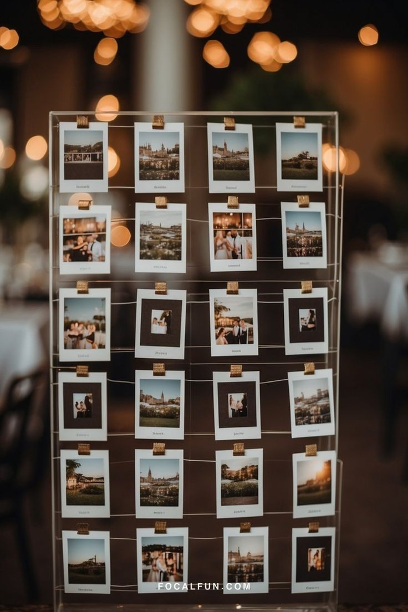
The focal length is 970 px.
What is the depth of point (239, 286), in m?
1.44
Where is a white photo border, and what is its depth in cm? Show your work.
Position in the image: (84, 352)
Endpoints: (84, 361), (89, 289)
Apparent size = √((89 − 84)² + (361 − 289)²) = 72 px
True size ≈ 10.7 cm
Depth = focal length × true size / apparent size = 970 × 10.7 / 72 = 144.2 cm
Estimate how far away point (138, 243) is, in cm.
141.9
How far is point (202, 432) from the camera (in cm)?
143.9
